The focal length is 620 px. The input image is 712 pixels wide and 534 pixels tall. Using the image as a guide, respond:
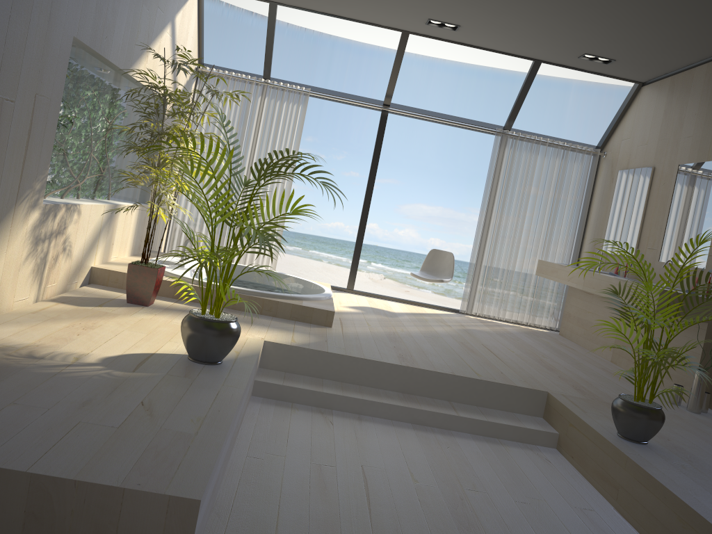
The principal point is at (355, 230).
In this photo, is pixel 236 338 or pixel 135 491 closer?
pixel 135 491

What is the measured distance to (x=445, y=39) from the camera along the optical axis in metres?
6.13

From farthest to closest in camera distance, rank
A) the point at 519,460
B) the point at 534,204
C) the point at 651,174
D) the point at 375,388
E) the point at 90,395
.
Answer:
the point at 534,204
the point at 651,174
the point at 375,388
the point at 519,460
the point at 90,395

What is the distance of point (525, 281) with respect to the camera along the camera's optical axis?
6.83 meters

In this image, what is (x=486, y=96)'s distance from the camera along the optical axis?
16.9 metres

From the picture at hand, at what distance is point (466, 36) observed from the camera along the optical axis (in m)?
5.91

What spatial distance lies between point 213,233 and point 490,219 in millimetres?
4309

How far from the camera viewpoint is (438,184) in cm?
1704

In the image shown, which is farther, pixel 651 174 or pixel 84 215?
pixel 651 174

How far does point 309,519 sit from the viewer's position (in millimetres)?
2282

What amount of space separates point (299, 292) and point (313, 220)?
11.1 meters

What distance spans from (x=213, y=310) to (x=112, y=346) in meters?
0.52

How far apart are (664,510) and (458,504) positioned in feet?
2.80

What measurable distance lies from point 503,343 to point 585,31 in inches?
109

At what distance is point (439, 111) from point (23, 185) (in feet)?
48.2

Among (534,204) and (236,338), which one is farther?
(534,204)

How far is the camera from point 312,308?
463cm

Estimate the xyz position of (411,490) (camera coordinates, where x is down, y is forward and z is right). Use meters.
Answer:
(1.14, 2.70, 0.25)

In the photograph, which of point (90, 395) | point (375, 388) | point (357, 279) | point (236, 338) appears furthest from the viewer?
point (357, 279)

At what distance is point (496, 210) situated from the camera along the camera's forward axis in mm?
6779

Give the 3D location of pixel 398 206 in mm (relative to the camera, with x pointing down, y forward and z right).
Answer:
(-646, 17119, 1189)

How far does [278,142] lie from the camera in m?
6.65

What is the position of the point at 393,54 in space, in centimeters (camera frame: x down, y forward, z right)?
(-485, 1701, 105)
